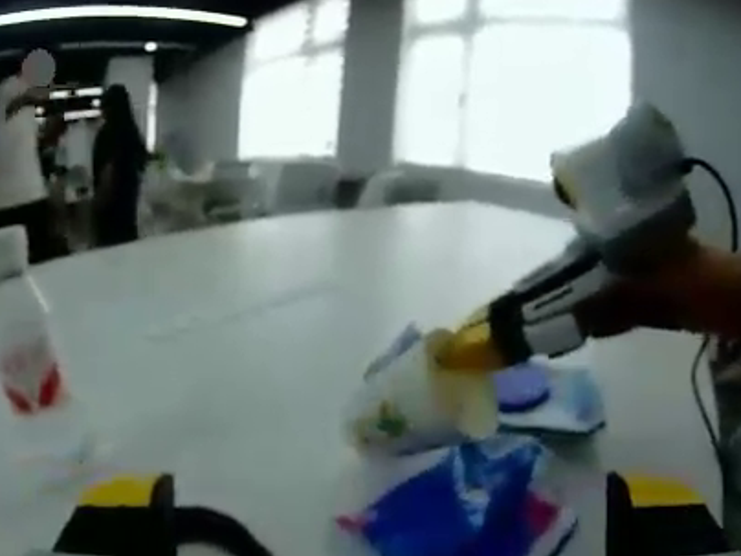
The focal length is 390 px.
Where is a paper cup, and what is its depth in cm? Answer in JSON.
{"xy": [415, 406], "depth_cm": 20.6}
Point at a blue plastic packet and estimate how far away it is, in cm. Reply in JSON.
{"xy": [464, 538], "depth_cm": 17.4}
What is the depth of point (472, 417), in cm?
21.1
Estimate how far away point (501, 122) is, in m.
2.278
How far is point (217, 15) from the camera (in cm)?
296.6
